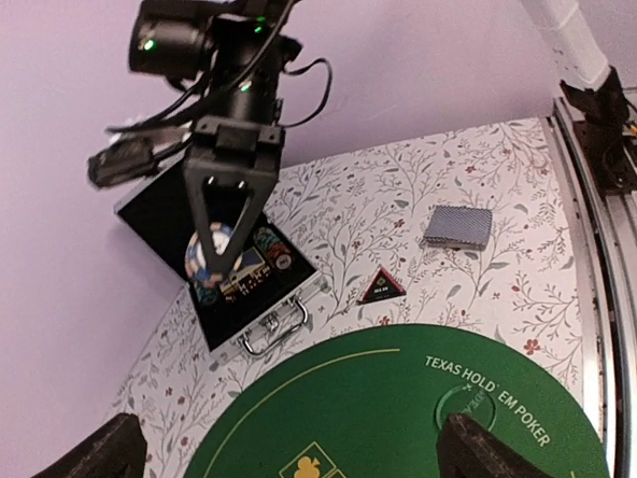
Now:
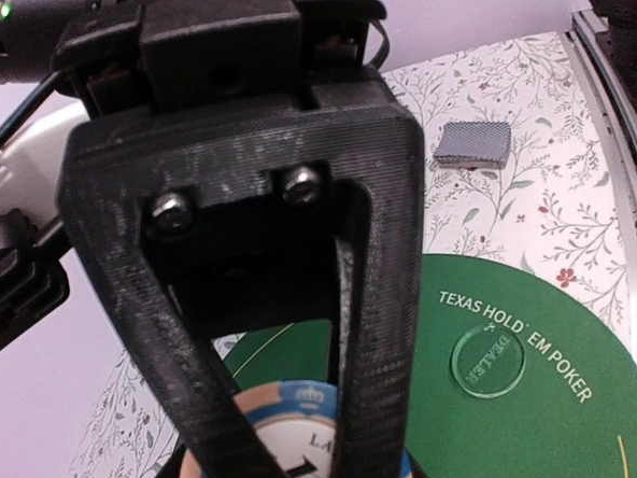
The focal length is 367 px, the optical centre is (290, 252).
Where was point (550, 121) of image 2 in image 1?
[527, 207]
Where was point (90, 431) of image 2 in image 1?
hidden
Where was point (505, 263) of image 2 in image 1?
[481, 333]
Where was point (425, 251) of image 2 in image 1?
[413, 321]
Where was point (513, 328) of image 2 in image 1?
[487, 388]
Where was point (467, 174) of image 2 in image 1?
[452, 254]
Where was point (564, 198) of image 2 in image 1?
[533, 279]
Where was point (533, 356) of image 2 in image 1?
[502, 410]
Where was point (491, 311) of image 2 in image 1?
[468, 374]
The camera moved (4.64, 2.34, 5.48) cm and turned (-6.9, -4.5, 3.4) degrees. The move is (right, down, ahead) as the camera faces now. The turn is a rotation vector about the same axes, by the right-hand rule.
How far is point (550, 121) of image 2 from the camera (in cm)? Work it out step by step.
Match in image 1: (527, 207)
Lens distortion: too large to triangulate
Estimated depth ≈ 34.5 cm
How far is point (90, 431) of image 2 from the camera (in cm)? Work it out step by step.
Match in image 1: hidden, so can't triangulate
Estimated depth ≈ 51.7 cm
